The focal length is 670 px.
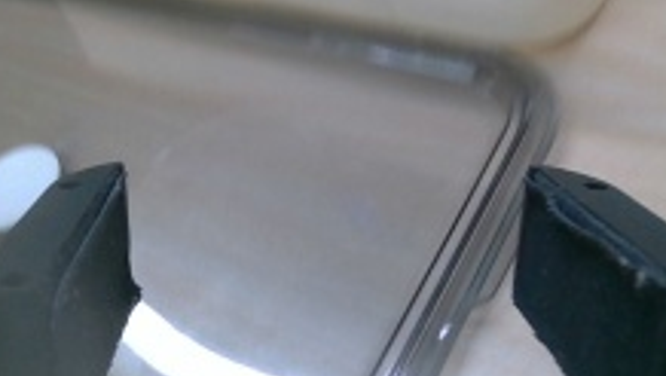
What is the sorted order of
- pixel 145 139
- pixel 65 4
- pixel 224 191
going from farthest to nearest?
pixel 65 4
pixel 145 139
pixel 224 191

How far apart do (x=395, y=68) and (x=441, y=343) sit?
0.094 m

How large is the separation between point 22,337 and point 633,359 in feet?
0.221

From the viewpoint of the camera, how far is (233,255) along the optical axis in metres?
0.185

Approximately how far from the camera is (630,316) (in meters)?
0.079

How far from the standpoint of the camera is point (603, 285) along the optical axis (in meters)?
0.083

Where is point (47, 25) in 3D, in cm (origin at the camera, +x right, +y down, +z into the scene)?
(-12.7, -7.2, 28.1)

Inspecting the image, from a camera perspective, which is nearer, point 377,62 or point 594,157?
point 594,157

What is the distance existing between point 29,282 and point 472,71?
163mm

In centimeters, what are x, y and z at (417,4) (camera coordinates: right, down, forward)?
(2.5, -5.6, 20.4)

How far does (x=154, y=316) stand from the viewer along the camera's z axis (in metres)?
0.178

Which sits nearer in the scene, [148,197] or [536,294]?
[536,294]

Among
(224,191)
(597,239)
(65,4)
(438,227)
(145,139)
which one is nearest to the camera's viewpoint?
(597,239)

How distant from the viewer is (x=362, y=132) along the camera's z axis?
0.660 feet

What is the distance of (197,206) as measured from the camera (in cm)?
19.9

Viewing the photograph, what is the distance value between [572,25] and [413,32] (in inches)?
1.85

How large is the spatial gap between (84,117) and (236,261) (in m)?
0.096

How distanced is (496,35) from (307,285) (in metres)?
0.093

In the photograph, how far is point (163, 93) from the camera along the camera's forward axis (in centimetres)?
23.4

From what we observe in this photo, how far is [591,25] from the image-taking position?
0.206 meters

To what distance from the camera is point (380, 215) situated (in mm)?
182

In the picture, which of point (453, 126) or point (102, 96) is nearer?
point (453, 126)

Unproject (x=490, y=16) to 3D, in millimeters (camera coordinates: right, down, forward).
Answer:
(45, -49, 194)
